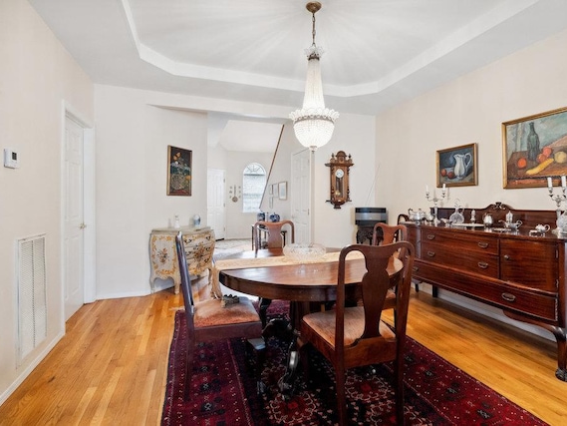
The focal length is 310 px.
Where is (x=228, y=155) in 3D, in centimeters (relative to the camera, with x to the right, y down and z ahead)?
(-172, -182, 973)

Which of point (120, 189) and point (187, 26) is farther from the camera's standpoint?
point (120, 189)

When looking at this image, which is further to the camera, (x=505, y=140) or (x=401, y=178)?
(x=401, y=178)

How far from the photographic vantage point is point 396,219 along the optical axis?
176 inches

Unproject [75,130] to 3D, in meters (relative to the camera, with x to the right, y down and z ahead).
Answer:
(-2.21, -0.88, 3.33)

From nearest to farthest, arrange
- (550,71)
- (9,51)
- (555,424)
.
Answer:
(555,424) < (9,51) < (550,71)

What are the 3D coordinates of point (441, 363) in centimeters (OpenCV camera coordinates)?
(114, 108, 217)

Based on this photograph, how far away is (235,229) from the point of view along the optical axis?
9765 mm

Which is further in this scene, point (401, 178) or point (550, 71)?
point (401, 178)

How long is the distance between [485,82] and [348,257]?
2.45 meters

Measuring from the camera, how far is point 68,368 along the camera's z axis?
2.20 m

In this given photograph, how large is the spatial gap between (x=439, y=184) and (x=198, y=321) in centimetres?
321

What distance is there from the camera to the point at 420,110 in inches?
158

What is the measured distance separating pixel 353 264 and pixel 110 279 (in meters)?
3.11

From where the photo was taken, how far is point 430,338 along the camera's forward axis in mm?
2590

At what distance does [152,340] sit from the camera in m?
2.62

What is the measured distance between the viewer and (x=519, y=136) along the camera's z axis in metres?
2.79

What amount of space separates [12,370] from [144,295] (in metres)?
1.91

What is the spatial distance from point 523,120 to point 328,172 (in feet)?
8.32

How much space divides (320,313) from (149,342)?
1.58 metres

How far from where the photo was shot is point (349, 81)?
400 cm

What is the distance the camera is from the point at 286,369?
201 cm

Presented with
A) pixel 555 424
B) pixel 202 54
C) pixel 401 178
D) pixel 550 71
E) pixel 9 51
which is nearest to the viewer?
pixel 555 424
